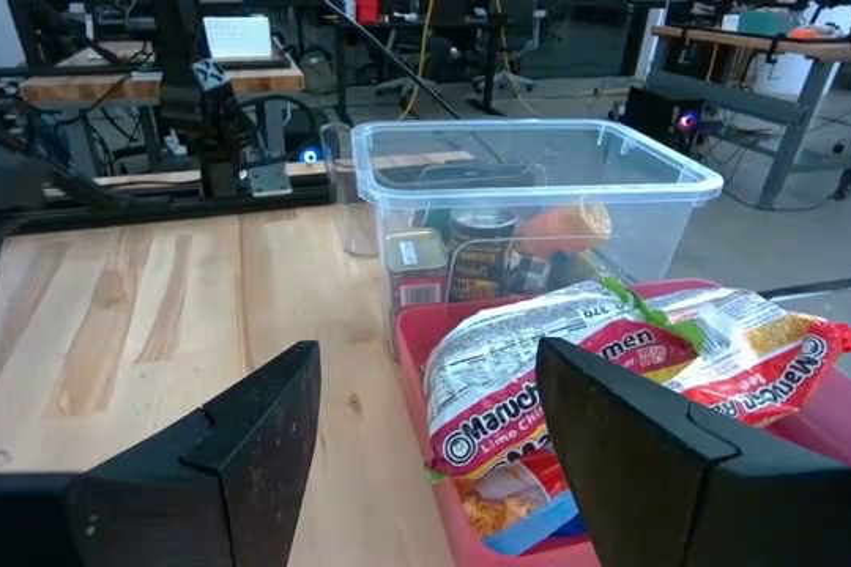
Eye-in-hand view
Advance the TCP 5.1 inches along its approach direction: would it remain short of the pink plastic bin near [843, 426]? Yes.
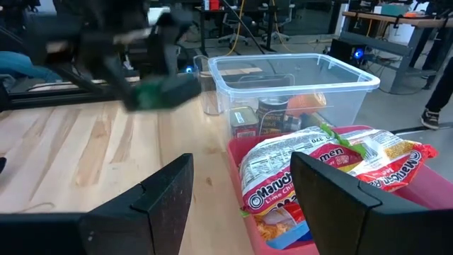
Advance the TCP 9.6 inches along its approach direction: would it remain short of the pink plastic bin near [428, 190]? No.
